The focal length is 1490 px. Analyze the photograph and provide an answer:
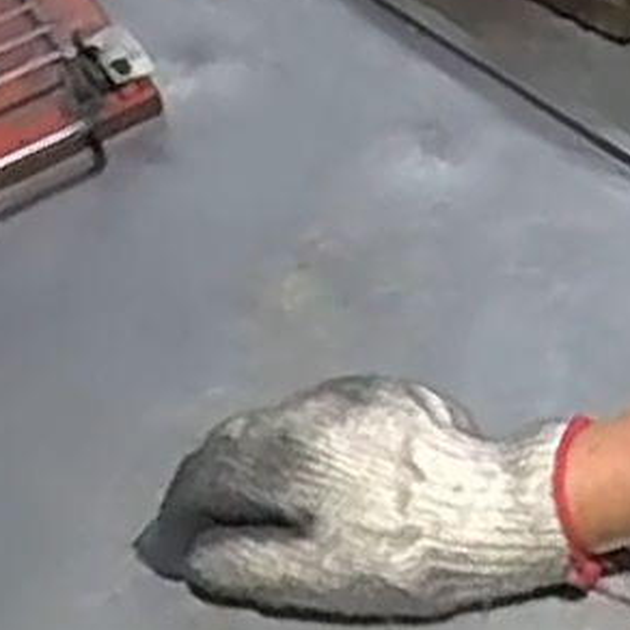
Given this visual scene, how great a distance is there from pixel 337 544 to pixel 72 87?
0.282 metres

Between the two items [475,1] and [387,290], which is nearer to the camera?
[387,290]

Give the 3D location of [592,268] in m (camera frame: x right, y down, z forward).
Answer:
(0.115, -0.019, 0.611)

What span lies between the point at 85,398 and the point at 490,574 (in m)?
0.193

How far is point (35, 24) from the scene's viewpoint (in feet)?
2.401

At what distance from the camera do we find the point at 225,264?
0.638m

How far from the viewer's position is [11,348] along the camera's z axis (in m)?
0.628

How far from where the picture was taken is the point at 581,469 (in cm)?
49.6

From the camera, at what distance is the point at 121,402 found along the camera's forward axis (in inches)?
24.02

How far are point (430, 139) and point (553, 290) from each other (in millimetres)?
102

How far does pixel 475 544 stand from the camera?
1.645 ft

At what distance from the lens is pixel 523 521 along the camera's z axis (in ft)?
1.641

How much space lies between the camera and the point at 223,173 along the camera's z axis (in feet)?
2.189

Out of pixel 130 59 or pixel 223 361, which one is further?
pixel 130 59

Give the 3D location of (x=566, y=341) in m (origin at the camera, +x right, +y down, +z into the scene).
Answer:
(0.101, 0.011, 0.594)

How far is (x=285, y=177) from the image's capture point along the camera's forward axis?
663 millimetres

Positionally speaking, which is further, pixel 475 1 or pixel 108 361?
pixel 475 1

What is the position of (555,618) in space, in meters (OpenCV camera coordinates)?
(0.085, 0.107, 0.533)

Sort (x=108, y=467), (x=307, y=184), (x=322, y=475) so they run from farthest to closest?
(x=307, y=184), (x=108, y=467), (x=322, y=475)

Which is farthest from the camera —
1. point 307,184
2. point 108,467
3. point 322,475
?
point 307,184

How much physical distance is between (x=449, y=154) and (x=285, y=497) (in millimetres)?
209

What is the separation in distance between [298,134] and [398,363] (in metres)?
0.133

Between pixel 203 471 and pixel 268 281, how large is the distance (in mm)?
126
